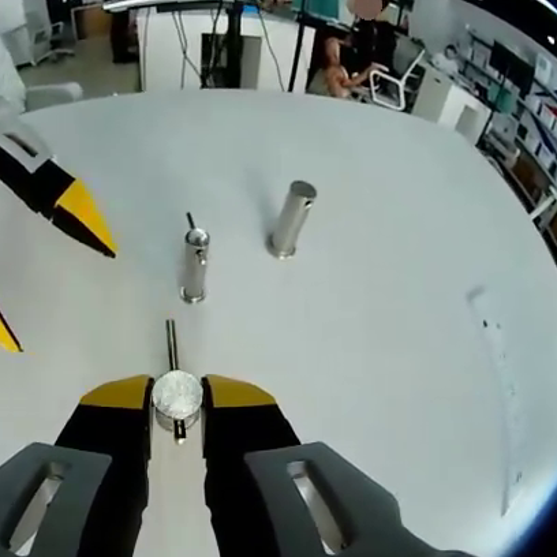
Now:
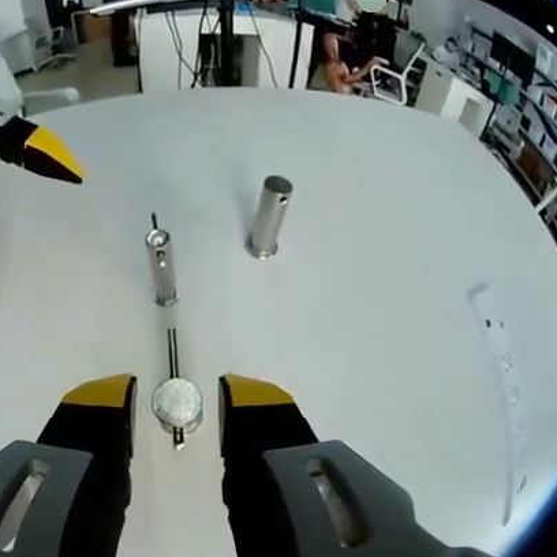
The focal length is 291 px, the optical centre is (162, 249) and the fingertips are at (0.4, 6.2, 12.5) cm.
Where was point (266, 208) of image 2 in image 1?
[290, 210]
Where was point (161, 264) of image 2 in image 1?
[202, 262]
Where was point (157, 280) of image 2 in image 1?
[187, 277]
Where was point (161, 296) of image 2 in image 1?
[189, 294]
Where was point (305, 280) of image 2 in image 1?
[321, 280]
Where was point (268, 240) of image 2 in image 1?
[288, 241]
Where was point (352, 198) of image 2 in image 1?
[362, 203]
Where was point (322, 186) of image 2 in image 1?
[335, 189]
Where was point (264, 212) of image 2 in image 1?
[287, 214]
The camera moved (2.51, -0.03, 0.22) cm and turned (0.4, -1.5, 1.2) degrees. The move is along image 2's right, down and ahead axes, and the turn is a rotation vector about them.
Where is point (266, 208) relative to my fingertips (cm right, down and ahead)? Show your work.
Same point in image 1: (290, 210)
Lens distortion: too large to triangulate
Depth by eye: about 18.5 cm
Right of the camera: about 7.0 cm
Down from the camera: about -2.8 cm
Offset = (right, down, depth) - fingertips = (7.0, -2.8, 18.5) - (0.4, 6.2, 12.5) = (6.6, -9.0, 6.0) cm
Between the fingers? no
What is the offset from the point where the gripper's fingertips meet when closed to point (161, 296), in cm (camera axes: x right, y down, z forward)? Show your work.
Same point in image 1: (189, 294)
Lens distortion: small
With the camera's turn undone = (189, 294) rotated by (-0.4, 1.5, -1.2) degrees = (198, 296)
Shift in x = 198 - 161 = 37 px
Pixels from centre = 198 - 162 = 36 px
Depth = (focal length * move right - pixels from centre * move ahead) / shift = (291 * 2.51 - 36 * 0.22) / 37 = (730.41 - 7.92) / 37 = 722.49 / 37 = 19.5 cm
Right of the camera = (x - centre x) * depth / focal length = (161 - 162) * 19.5 / 291 = -0.1 cm
Down from the camera = (y - centre y) * depth / focal length = (296 - 249) * 19.5 / 291 = 3.1 cm
Offset = (right, down, depth) - fingertips = (-0.1, 3.1, 19.5) - (0.4, 6.2, 12.5) = (-0.5, -3.1, 7.0) cm
Between the fingers? no
